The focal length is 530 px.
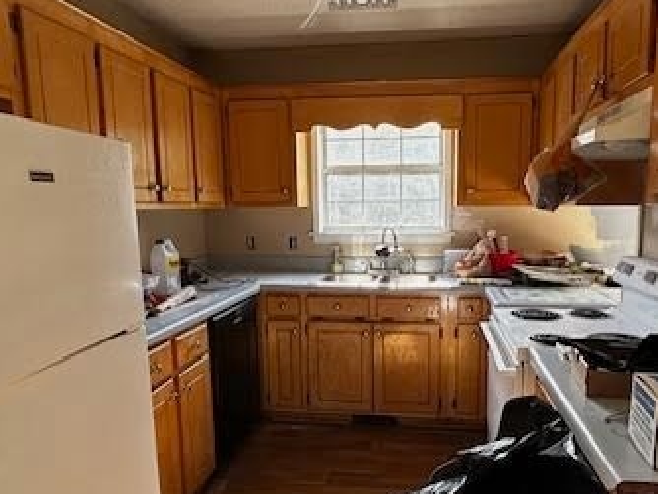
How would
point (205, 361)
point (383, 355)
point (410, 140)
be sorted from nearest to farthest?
point (205, 361), point (383, 355), point (410, 140)

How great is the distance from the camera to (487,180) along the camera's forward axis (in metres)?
3.34

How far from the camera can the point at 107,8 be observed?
9.32 ft

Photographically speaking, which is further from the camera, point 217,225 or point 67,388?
point 217,225

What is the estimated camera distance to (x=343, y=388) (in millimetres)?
3247

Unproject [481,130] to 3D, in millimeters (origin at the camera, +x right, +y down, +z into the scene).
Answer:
(973, -720, 3320)

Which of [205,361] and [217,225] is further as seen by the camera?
[217,225]

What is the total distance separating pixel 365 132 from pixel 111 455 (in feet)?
9.78

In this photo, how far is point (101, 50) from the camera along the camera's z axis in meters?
2.35

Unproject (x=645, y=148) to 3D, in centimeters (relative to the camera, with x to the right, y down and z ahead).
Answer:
(118, -36, 190)

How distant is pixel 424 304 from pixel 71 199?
2.24 metres

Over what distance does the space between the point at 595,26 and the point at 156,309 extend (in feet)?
7.41

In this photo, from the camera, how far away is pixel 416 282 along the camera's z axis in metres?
3.29

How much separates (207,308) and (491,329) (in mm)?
1354

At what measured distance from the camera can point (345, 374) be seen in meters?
3.23

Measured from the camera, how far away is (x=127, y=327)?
4.63 ft

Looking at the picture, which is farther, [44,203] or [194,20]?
[194,20]

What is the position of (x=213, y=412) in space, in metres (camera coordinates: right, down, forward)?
(-0.57, 0.84, 2.68)

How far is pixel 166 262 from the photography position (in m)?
2.89

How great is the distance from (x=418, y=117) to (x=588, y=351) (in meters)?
2.36

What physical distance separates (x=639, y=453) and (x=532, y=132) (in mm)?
2634

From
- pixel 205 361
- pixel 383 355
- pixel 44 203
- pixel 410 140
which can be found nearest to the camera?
pixel 44 203

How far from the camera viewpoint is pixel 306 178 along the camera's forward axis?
150 inches
